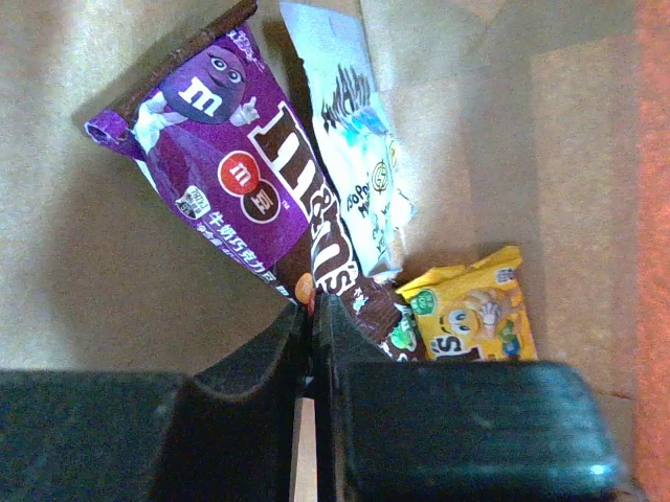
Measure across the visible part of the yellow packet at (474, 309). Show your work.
Real span ≈ 5.6 cm
Opposite edges: (416, 319), (525, 302)
Span in the image = sqrt((525 - 416)^2 + (319 - 302)^2) = 110 px
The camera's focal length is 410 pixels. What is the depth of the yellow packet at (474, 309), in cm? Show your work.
Depth = focal length * real span / span in the image = 410 * 5.6 / 110 = 20.9 cm
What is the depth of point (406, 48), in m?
0.195
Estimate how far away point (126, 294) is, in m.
0.117
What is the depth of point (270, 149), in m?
0.122
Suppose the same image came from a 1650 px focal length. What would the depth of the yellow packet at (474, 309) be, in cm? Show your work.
Depth = focal length * real span / span in the image = 1650 * 5.6 / 110 = 84.0 cm
